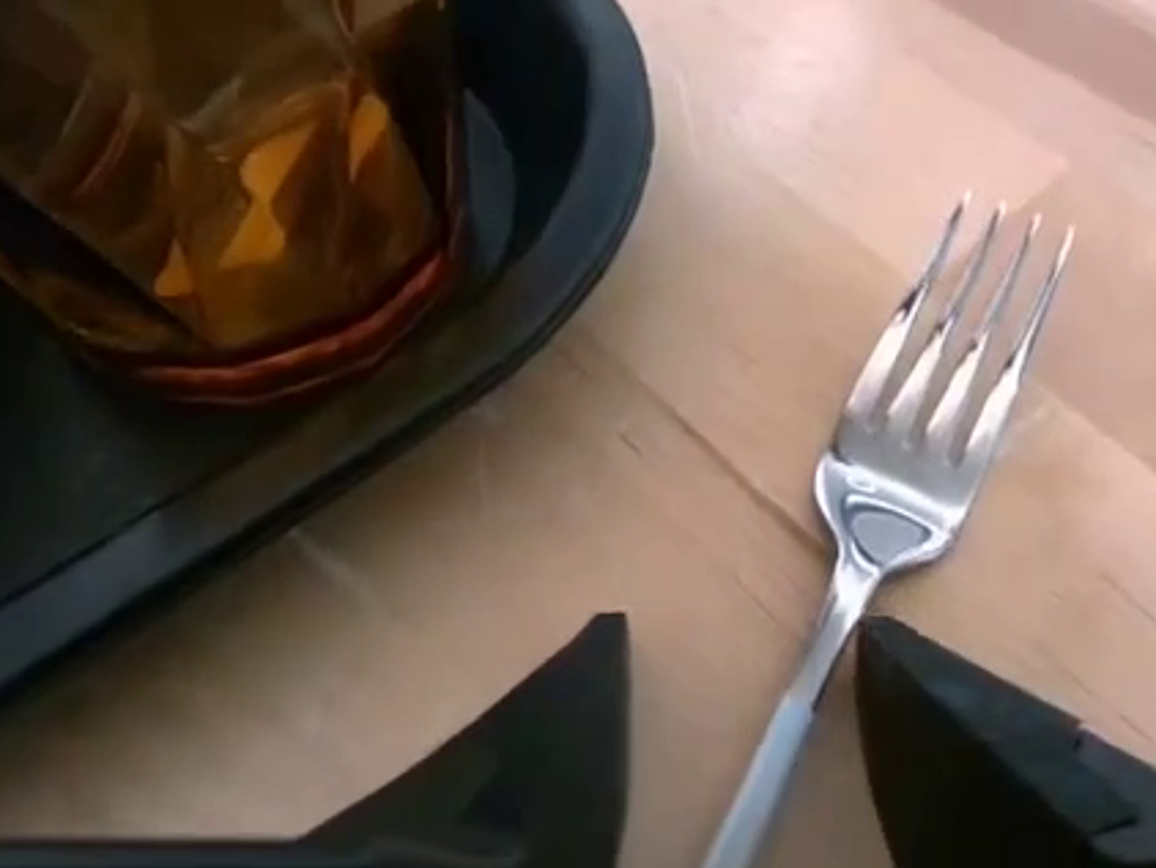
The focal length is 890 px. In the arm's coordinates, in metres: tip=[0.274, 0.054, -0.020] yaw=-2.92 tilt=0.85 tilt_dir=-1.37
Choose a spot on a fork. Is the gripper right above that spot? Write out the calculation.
Fork: pixel (899, 549)
Where the gripper would land: (752, 660)
Offset right in the image: about 0.021 m
Offset up in the image: about 0.016 m
Image right, in the arm's axes = (cos(yaw), sin(yaw)) = (cos(-2.92), sin(-2.92)) = (-0.976, -0.220)
Image up, in the arm's axes = (-sin(yaw), cos(yaw)) = (0.220, -0.976)
Move = offset right * image right + offset up * image up = 0.021 * (-0.976, -0.220) + 0.016 * (0.220, -0.976) = (-0.017, -0.020) m
Target = tip + move = (0.274, 0.054) + (-0.017, -0.020) = (0.257, 0.034) m
Length of the move = sqrt((-0.017)^2 + (-0.020)^2) = 0.026 m
Lined up (within 0.02 m)? 0.026 >= 0.02, so no
